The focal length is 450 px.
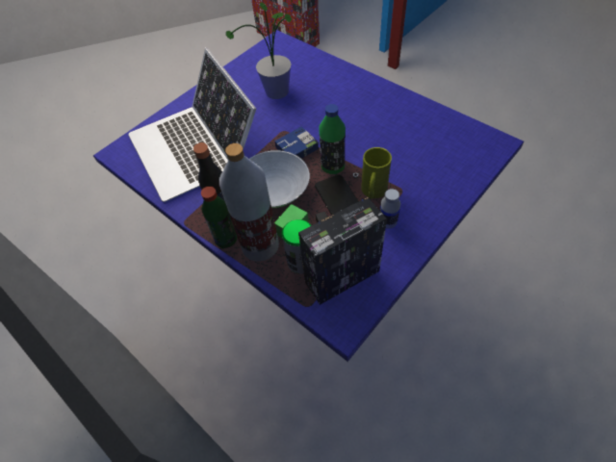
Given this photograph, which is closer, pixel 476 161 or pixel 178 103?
pixel 476 161

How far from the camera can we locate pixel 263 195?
860 millimetres

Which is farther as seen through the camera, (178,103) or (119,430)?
(178,103)

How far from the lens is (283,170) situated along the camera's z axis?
1.157 meters

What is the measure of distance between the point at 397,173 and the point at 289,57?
0.599 meters

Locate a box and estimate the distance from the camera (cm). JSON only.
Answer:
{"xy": [343, 249], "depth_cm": 82.0}

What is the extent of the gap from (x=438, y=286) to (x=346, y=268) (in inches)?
40.22

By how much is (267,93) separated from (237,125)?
0.853 ft

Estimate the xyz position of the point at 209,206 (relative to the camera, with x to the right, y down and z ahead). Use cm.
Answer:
(-20.6, -5.1, 93.1)

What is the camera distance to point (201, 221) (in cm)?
109.3

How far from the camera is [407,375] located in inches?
62.92

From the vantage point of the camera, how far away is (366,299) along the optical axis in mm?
949

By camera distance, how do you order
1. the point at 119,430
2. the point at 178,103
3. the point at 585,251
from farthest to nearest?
the point at 585,251, the point at 178,103, the point at 119,430

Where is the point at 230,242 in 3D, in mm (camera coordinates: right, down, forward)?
(-179, 26, 1033)

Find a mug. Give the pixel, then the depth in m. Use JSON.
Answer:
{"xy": [375, 173], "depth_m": 1.024}

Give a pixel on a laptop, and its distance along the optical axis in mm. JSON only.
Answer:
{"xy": [200, 122], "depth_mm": 1283}

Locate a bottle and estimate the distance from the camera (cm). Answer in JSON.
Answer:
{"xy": [248, 205], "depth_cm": 85.1}

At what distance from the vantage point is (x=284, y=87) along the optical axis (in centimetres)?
130.8

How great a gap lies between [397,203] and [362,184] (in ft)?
0.450

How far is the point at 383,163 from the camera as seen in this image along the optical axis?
3.531 feet

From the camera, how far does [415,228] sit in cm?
104.4
